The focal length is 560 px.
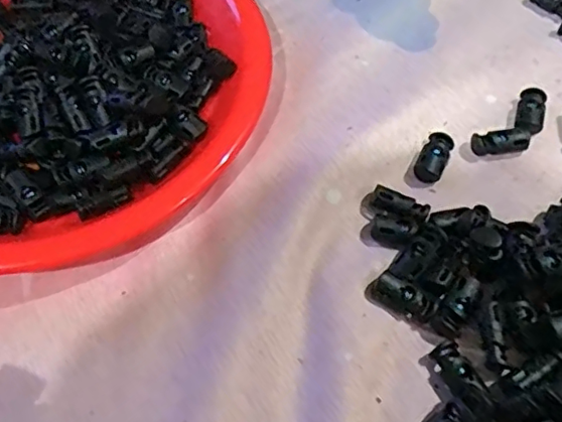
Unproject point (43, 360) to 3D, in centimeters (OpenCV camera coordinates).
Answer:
(-10.3, 6.4, 23.8)

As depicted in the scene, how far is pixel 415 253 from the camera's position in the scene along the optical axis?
10.25 inches

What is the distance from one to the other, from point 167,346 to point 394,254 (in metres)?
0.112

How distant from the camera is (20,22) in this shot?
0.324m

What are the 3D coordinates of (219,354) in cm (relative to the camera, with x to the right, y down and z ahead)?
(-2.6, 6.0, 23.9)

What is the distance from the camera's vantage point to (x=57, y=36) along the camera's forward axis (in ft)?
1.001

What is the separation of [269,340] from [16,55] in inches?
8.02

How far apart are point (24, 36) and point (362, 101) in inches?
7.69

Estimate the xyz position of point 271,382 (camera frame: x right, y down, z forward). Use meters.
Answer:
(-0.004, 0.070, 0.235)

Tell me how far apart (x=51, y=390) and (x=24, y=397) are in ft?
0.036

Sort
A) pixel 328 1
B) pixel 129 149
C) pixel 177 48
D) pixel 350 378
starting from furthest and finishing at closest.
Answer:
1. pixel 328 1
2. pixel 177 48
3. pixel 129 149
4. pixel 350 378

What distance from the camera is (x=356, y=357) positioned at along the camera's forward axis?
0.786 ft

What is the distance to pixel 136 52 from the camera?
0.300 metres

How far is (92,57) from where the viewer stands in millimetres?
290

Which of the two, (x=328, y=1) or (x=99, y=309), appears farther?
(x=328, y=1)

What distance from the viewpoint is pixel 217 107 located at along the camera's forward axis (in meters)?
0.306

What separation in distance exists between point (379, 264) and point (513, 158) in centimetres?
9.8

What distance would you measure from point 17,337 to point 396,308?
6.62 inches

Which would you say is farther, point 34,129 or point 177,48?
point 177,48

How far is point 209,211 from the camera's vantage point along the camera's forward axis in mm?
279

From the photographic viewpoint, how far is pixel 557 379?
0.763ft

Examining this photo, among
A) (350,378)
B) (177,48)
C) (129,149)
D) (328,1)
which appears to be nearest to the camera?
(350,378)

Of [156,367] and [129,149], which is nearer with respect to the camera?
[156,367]
